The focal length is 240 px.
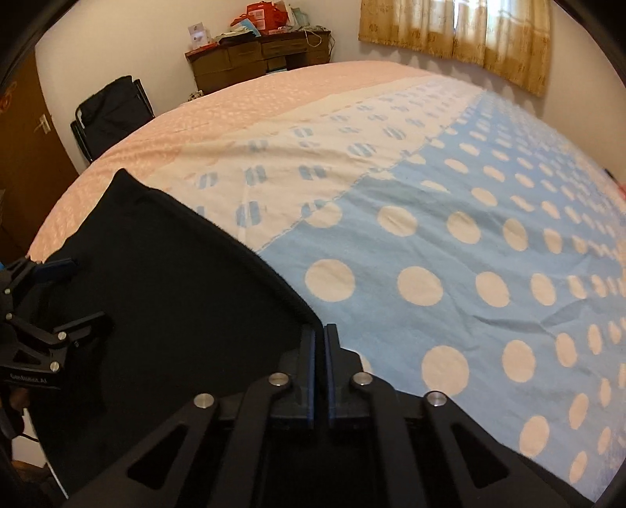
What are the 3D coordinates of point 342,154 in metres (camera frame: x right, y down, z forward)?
(0.029, -0.123, 0.239)

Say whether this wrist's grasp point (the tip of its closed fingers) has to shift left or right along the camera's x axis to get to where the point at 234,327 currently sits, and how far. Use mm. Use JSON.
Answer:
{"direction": "left", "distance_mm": 48}

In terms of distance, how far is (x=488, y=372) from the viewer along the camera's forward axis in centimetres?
11.0

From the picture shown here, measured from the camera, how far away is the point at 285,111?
338 millimetres

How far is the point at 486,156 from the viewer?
248 mm

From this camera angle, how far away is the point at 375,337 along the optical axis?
132 millimetres

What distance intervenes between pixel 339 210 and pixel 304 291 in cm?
7.6

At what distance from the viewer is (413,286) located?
0.485 feet

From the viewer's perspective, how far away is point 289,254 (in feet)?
0.551

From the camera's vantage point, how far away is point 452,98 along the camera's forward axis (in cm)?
42.8

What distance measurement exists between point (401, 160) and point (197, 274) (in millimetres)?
228

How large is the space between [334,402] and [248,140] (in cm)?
31.3

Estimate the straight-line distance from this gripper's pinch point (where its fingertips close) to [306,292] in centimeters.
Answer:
3.1

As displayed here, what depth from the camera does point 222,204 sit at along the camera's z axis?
0.205 meters

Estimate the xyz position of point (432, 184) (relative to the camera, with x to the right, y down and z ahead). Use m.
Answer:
(0.114, -0.082, 0.207)

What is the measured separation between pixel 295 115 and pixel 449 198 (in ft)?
0.878

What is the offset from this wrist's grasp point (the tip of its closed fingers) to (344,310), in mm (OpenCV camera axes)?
(16, -11, 13)

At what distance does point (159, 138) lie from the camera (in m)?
0.325

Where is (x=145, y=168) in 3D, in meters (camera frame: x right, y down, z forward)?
(-0.247, -0.145, 0.262)

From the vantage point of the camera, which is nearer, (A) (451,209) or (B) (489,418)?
(B) (489,418)

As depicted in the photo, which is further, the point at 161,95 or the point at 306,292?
the point at 161,95

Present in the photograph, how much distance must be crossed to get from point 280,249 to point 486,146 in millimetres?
350

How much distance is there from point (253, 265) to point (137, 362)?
0.103 metres

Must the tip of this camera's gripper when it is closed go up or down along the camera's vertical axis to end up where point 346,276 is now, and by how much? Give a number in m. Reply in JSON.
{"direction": "up", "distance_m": 0.032}

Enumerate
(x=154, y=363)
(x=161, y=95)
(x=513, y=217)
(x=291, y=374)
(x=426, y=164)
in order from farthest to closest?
1. (x=161, y=95)
2. (x=426, y=164)
3. (x=513, y=217)
4. (x=154, y=363)
5. (x=291, y=374)

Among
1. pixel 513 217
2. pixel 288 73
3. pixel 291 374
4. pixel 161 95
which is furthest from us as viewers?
pixel 161 95

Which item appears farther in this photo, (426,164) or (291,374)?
(426,164)
